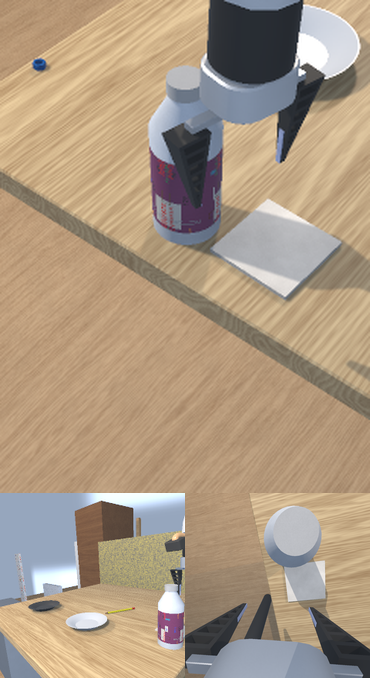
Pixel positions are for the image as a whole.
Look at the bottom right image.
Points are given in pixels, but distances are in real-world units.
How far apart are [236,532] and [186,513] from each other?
1.504 ft

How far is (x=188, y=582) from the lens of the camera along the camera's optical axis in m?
1.22

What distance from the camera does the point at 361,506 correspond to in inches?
7.84

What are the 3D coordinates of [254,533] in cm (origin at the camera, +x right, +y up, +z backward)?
(-20.9, 46.4, -103.2)

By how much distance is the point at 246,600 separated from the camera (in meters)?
1.24

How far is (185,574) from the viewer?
3.930ft

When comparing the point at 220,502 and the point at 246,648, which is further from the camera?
the point at 220,502

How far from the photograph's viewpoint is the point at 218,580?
1.19 m

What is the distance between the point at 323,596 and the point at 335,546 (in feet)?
0.33

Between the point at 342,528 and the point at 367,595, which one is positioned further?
the point at 367,595

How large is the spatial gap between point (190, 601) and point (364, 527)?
159.0 cm

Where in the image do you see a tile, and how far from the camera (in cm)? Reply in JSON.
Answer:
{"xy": [306, 581], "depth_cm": 24.1}

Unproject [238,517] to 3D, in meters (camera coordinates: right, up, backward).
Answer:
(-0.341, 0.589, -1.002)

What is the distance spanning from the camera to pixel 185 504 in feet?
3.28

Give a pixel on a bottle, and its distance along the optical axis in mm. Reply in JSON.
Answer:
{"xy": [292, 536], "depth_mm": 77}

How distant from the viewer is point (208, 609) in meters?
1.30

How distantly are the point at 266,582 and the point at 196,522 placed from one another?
0.83 m

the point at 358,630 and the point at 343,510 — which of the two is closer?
the point at 343,510

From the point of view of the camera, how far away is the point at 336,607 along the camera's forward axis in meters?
0.26
